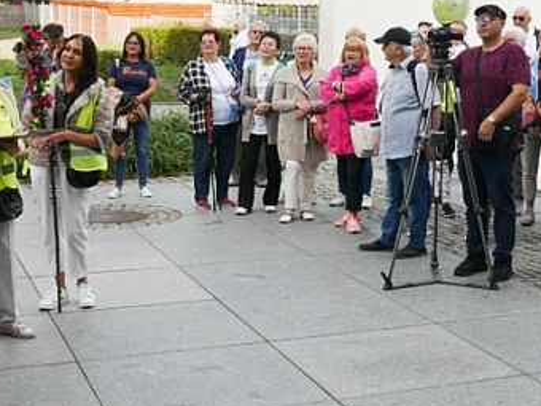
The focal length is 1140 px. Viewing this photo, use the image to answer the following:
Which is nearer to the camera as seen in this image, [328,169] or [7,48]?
[328,169]

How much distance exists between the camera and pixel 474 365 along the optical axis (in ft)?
21.0

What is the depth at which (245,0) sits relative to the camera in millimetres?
41747

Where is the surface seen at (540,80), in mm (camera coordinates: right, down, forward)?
(2586, -1177, 10731)

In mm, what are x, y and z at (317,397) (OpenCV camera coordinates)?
(244, 993, 5850)

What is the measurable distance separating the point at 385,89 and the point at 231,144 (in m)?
2.43

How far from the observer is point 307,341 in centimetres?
691

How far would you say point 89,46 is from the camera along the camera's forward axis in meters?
7.38

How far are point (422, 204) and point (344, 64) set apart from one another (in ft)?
6.55

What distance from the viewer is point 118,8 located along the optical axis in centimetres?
4350

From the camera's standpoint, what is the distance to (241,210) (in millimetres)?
11490

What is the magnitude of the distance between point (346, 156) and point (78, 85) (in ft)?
12.8

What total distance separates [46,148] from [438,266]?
330cm

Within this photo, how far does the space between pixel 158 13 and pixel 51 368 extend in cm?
3762

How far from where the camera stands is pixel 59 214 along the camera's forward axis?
25.4ft

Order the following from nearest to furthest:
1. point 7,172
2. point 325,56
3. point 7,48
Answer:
1. point 7,172
2. point 325,56
3. point 7,48

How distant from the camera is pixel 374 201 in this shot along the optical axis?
12223mm

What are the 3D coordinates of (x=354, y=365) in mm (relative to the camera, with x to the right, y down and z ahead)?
(473, 913, 6407)

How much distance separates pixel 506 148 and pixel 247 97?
3.68 meters

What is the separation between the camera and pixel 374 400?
5782 millimetres

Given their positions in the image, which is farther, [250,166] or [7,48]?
[7,48]

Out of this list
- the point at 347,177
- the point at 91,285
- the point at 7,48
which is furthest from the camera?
the point at 7,48

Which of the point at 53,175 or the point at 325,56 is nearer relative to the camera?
the point at 53,175
